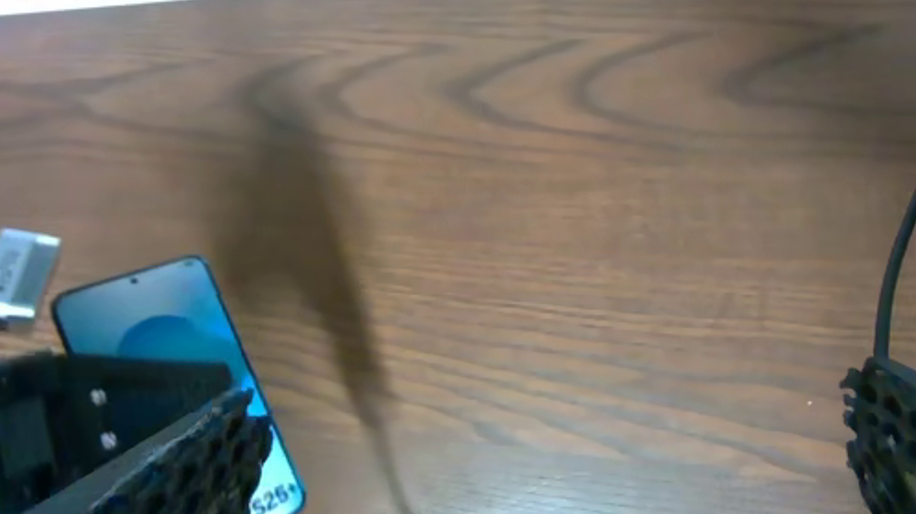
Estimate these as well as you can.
<question>Forward gap along the gripper's axis between gripper tips and the phone? Roughly is fine.</question>
<answer>approx. 0.20 m</answer>
<question>is the phone left of the jaws
Return a boolean.</question>
<answer>true</answer>
